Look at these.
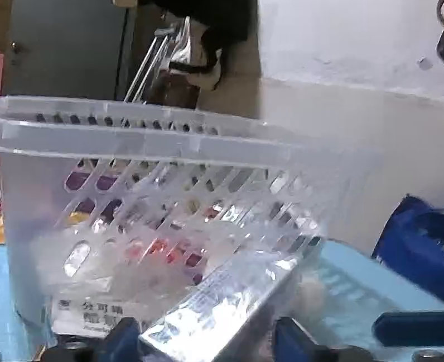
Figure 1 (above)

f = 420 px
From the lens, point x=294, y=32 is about 119 cm away.
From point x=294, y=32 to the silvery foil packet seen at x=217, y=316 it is 118 cm.
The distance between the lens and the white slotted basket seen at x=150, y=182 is 23 cm.
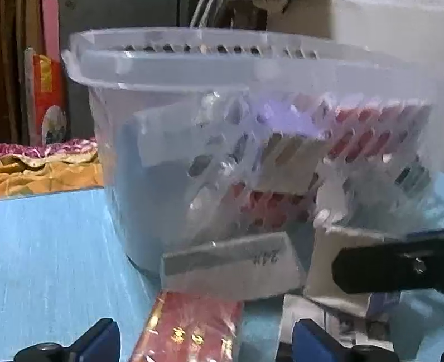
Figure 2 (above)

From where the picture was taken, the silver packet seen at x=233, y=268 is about 21 cm away.
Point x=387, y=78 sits 22 cm from the camera.
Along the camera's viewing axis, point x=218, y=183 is 22 cm out.
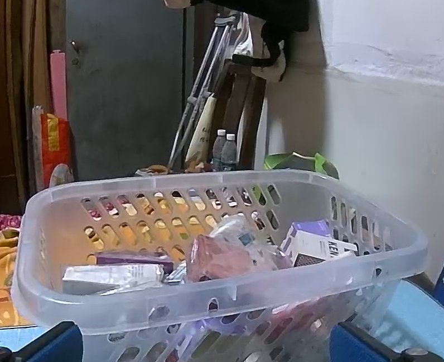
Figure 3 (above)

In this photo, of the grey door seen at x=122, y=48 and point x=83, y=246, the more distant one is the grey door seen at x=122, y=48.
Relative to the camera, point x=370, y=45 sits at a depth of 104 cm.
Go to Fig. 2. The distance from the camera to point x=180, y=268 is 21 cm.
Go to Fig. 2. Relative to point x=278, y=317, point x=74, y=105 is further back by 226 cm.
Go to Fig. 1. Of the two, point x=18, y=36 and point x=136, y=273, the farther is point x=18, y=36.
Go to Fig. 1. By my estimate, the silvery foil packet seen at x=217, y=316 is 14 cm from the camera.
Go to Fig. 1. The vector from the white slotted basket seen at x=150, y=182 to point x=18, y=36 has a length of 250 cm.
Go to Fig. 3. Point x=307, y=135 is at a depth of 139 cm.
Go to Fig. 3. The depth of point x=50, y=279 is 27 cm.
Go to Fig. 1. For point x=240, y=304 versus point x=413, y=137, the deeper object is point x=413, y=137.
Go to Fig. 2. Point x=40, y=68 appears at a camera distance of 223 cm.
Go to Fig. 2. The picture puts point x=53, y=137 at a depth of 237 cm.
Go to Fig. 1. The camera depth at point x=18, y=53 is 227 cm.
